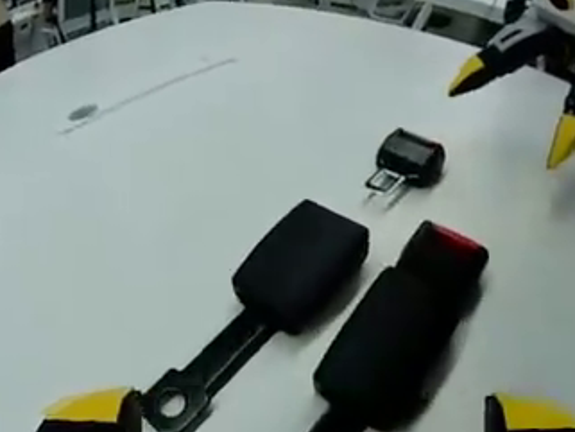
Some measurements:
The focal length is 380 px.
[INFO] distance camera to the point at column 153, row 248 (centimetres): 24.8
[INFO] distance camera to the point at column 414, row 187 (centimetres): 29.9
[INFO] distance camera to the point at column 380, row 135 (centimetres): 35.9
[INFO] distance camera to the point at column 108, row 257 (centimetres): 24.1
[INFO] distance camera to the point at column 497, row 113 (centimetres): 41.4
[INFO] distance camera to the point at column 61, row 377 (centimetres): 17.4
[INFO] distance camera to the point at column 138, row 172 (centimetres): 31.2
